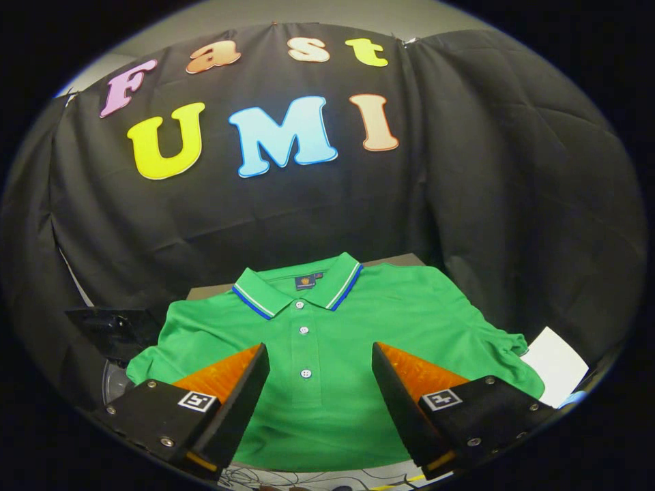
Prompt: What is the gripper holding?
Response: The gripper isn't holding anything between its jaws.

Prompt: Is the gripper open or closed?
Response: Open

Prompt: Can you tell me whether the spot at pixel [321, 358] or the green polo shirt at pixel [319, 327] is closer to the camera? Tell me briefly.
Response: The spot at pixel [321, 358] is nearer.

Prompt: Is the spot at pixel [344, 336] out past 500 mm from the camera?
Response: No.

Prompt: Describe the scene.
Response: A green polo shirt with a striped collar is laid out in front of a black cloth backdrop. Colourful letters on the cloth spell "Fast UMI". Two black gripper fingers with orange parts and square markers reach in from the bottom of the view.

